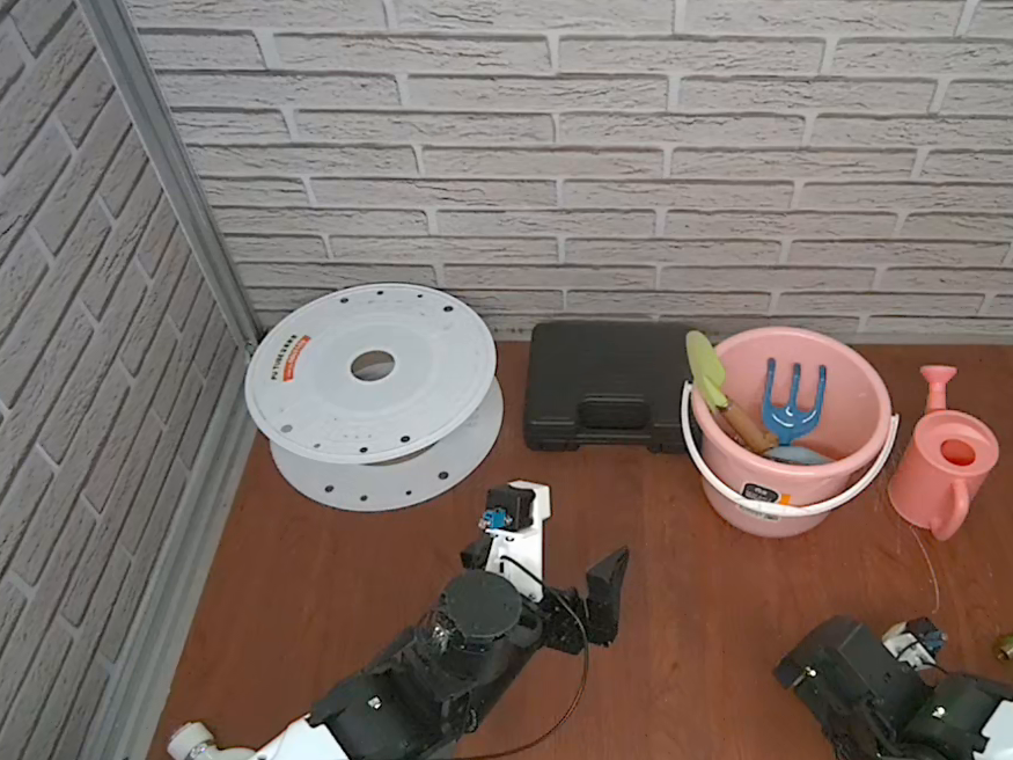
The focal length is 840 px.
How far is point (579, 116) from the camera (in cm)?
99.3
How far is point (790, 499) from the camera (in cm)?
91.7
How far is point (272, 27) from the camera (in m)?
0.916
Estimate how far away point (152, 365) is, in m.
1.009
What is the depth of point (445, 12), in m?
0.901
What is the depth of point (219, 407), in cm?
118.7
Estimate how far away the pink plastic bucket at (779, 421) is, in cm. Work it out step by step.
Physical size ≈ 24.7 cm
Endpoints: (704, 496), (854, 346)
Size in the image = sqrt((854 - 704)^2 + (496 - 346)^2) = 212 px
Distance = focal length * physical size / size in the image = 840 * 24.7 / 212 = 97.9 cm
